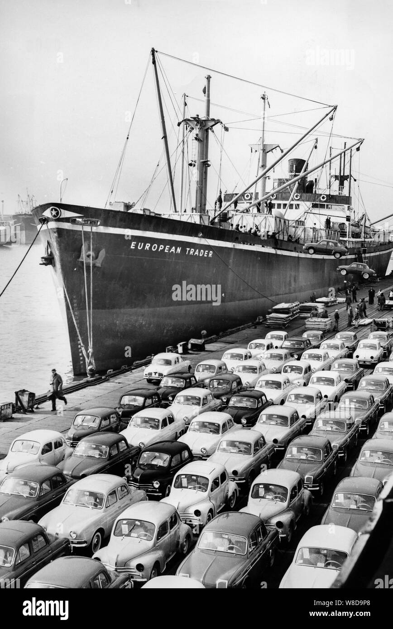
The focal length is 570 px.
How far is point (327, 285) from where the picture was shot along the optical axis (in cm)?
5388

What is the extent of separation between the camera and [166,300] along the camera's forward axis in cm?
2764

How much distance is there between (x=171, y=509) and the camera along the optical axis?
9789 mm

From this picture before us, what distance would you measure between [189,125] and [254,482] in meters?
30.0

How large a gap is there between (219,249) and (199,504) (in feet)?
74.1

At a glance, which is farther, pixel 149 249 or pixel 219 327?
pixel 219 327

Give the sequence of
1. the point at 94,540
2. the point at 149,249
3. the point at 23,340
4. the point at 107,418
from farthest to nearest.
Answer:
the point at 23,340 → the point at 149,249 → the point at 107,418 → the point at 94,540

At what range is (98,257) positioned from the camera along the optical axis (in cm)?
2405

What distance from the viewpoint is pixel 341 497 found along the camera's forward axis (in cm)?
1019

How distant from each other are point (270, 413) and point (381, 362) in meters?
7.67

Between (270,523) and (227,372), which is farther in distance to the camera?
(227,372)

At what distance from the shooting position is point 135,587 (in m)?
8.38

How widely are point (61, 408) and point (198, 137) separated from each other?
74.3 feet

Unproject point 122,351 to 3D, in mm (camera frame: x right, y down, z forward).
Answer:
(-3377, 1683, 25906)

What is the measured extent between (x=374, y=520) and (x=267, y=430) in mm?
12155

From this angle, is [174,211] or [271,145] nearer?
[174,211]

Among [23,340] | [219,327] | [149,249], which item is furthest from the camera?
[23,340]

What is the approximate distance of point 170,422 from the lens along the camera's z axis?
1521cm

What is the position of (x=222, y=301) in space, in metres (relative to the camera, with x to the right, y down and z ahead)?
(1.48, -0.75, 32.84)

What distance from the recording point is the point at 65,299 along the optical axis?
23.9 meters

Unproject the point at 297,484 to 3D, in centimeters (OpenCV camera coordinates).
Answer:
(195, 328, 1094)

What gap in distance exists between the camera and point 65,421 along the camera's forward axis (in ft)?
56.2

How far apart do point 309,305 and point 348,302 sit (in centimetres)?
255
